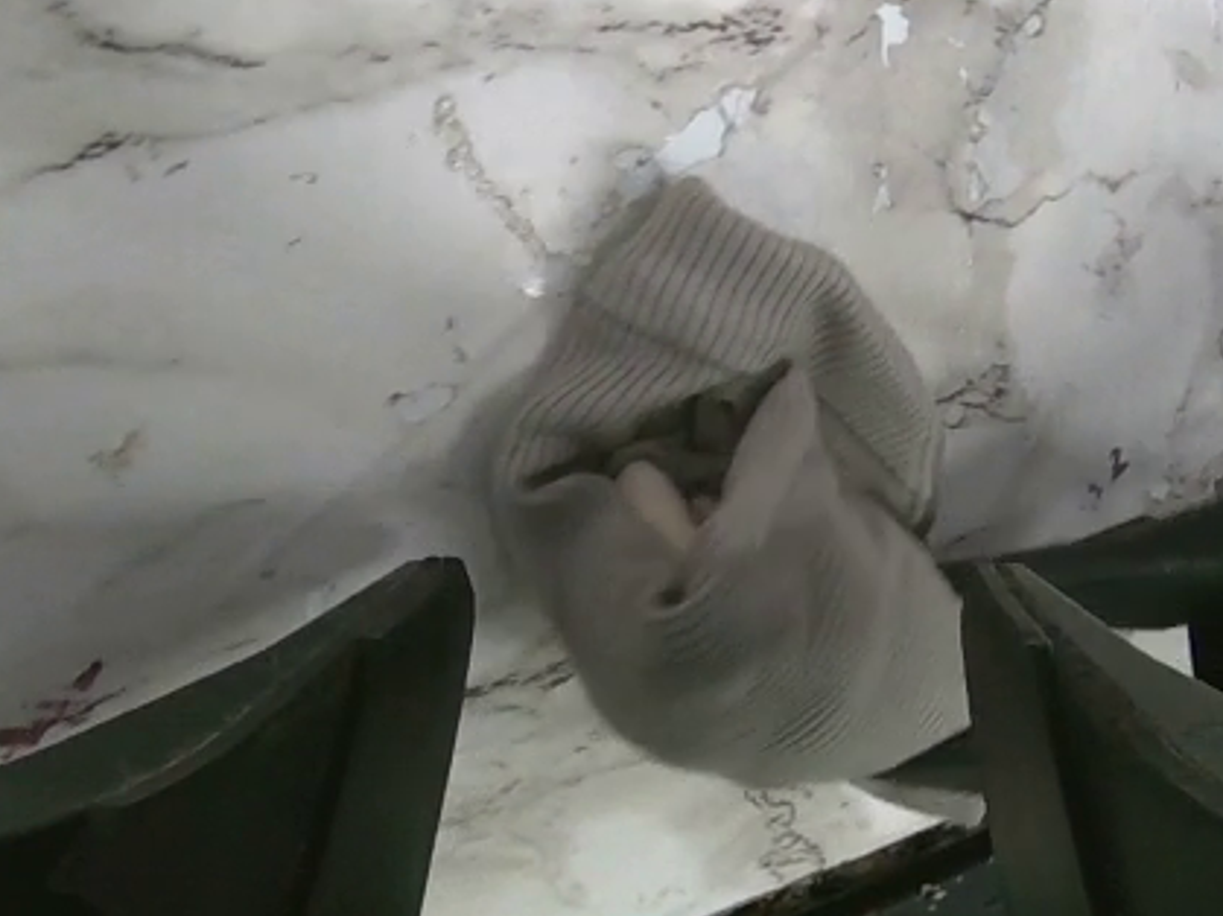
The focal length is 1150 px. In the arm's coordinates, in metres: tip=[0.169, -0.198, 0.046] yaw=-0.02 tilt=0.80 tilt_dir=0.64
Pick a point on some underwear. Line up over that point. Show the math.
Underwear: pixel (728, 520)
Where the gripper would land: (713, 587)
Gap right in the picture ≈ 0.003 m
Gap up in the picture ≈ 0.009 m
Picture right, in the arm's axes = (cos(yaw), sin(yaw)) = (cos(-0.02), sin(-0.02)) = (1.000, -0.020)
Picture up, in the arm's axes = (-sin(yaw), cos(yaw)) = (0.020, 1.000)
Move = gap right * picture right + gap up * picture up = 0.003 * (1.000, -0.020) + 0.009 * (0.020, 1.000) = (0.003, 0.009) m
Goal = tip + move = (0.169, -0.198) + (0.003, 0.009) = (0.172, -0.189) m
Length of the move = sqrt(0.003^2 + 0.009^2) = 0.009 m
Lined up before the move (within 0.02 m)? 0.009 < 0.02, so yes
